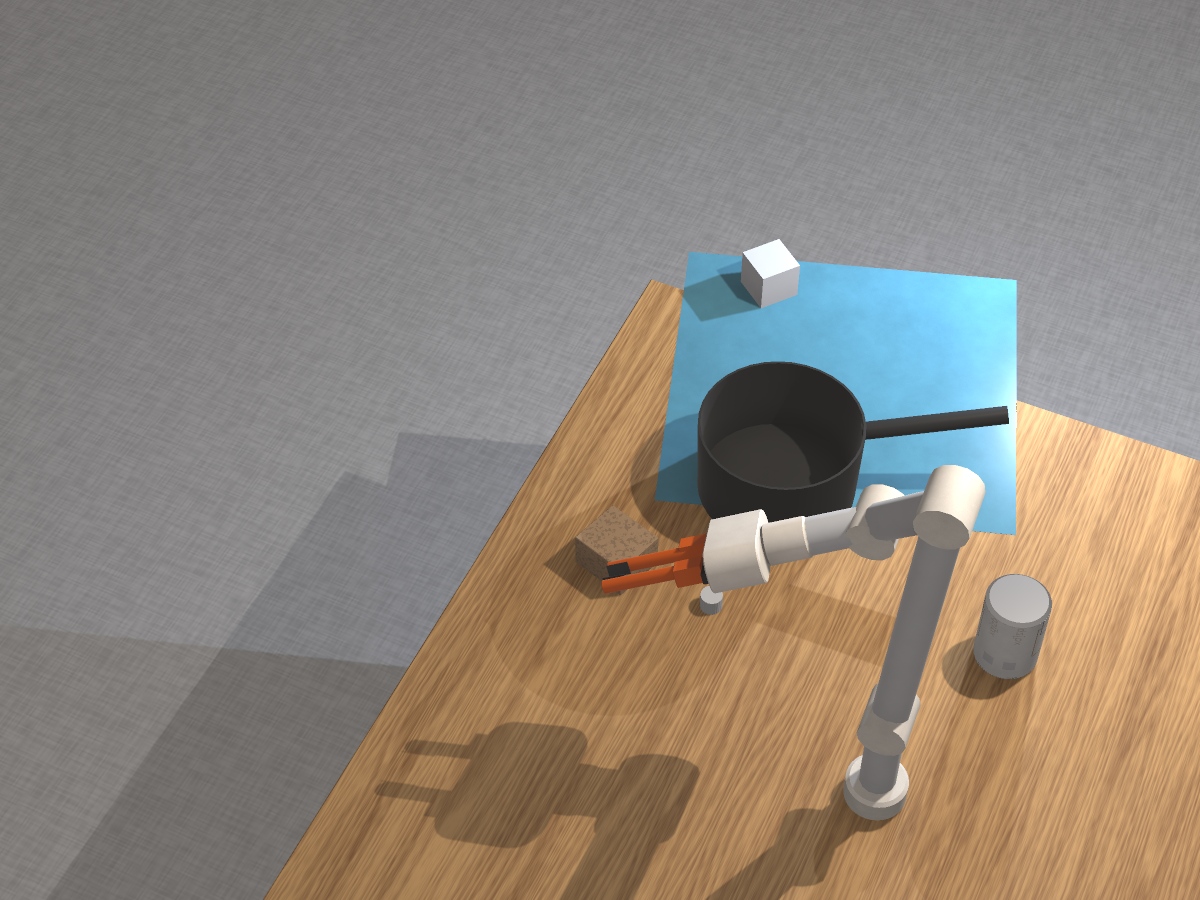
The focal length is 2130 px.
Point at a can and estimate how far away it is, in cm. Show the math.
Position in the image: (1012, 626)
Endpoints: (999, 677), (1025, 575)
Apparent size = sqrt((1025 - 999)^2 + (677 - 575)^2) = 105 px
Physical size ≈ 12.5 cm
Depth = focal length * physical size / apparent size = 2130 * 12.5 / 105 = 253.6 cm
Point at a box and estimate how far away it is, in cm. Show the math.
Position in the image: (612, 542)
Endpoints: (586, 569), (639, 524)
Apparent size = sqrt((639 - 586)^2 + (569 - 524)^2) = 70 px
Physical size ≈ 8.3 cm
Depth = focal length * physical size / apparent size = 2130 * 8.3 / 70 = 252.6 cm
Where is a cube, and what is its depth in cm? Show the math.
Position in the image: (770, 273)
Endpoints: (760, 246), (780, 300)
Apparent size = sqrt((780 - 760)^2 + (300 - 246)^2) = 58 px
Physical size ≈ 7.5 cm
Depth = focal length * physical size / apparent size = 2130 * 7.5 / 58 = 275.4 cm
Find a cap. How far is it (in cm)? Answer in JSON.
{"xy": [710, 601], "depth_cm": 248.3}
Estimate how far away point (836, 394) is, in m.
2.59
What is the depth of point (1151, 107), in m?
4.20
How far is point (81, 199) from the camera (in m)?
4.05
